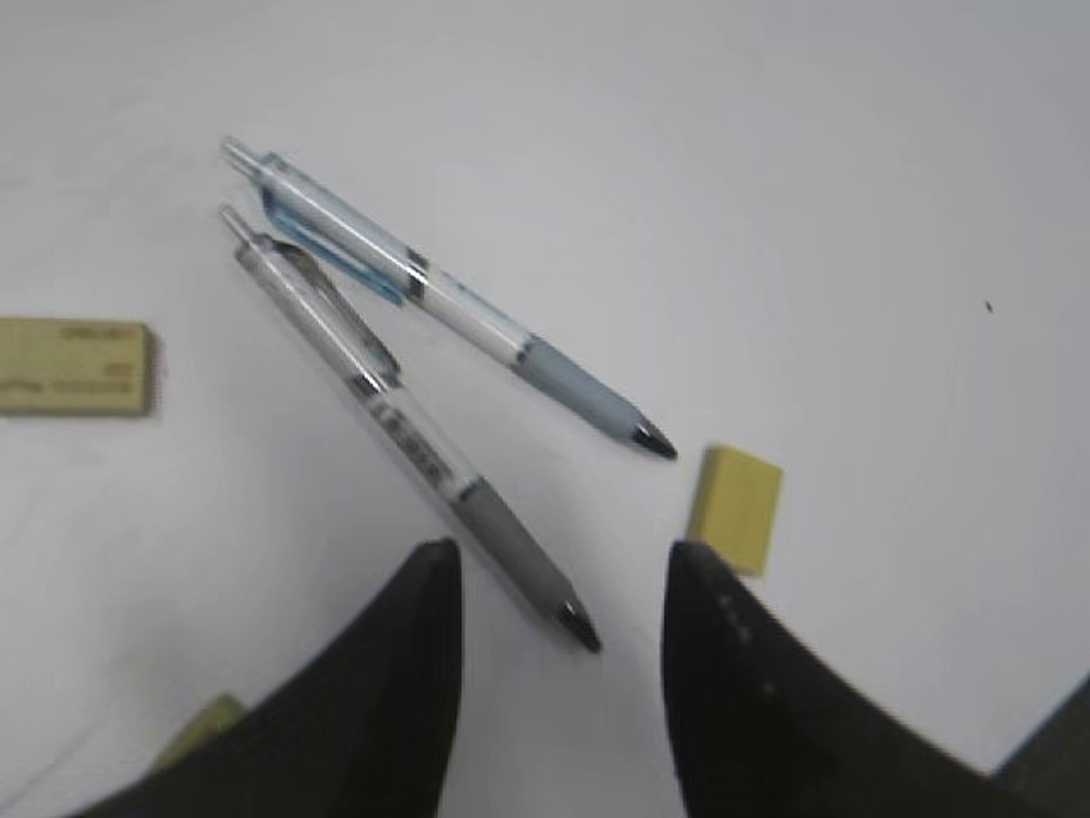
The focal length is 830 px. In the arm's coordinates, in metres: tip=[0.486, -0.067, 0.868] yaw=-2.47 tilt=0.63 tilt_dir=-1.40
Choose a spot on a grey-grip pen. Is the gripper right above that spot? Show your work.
Grey-grip pen: pixel (409, 433)
Spot straight below the gripper: (425, 579)
Gap right in the image ≈ -0.006 m
Gap up in the image ≈ 0.037 m
Image right, in the arm's axes = (cos(yaw), sin(yaw)) = (cos(-2.47), sin(-2.47)) = (-0.783, -0.622)
Image up, in the arm's axes = (-sin(yaw), cos(yaw)) = (0.622, -0.783)
Move = gap right × image right + gap up × image up = -0.006 × (-0.783, -0.622) + 0.037 × (0.622, -0.783) = (0.028, -0.025) m
New position = tip + move = (0.486, -0.067) + (0.028, -0.025) = (0.514, -0.092) m
Length of the move = √(0.028² + (-0.025)²) = 0.038 m
Lined up (within 0.02 m)? 0.038 ≥ 0.02, so no
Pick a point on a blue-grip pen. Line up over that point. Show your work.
Blue-grip pen: pixel (448, 300)
Spot straight below the gripper: (425, 579)
Gap right in the image ≈ 0.003 m
Gap up in the image ≈ 0.074 m
Image right, in the arm's axes = (cos(yaw), sin(yaw)) = (cos(-2.47), sin(-2.47)) = (-0.783, -0.622)
Image up, in the arm's axes = (-sin(yaw), cos(yaw)) = (0.622, -0.783)
Move = gap right × image right + gap up × image up = 0.003 × (-0.783, -0.622) + 0.074 × (0.622, -0.783) = (0.044, -0.060) m
New position = tip + move = (0.486, -0.067) + (0.044, -0.060) = (0.530, -0.127) m
Length of the move = √(0.044² + (-0.060)²) = 0.074 m
Lined up before moving (within 0.02 m)? 0.074 ≥ 0.02, so no
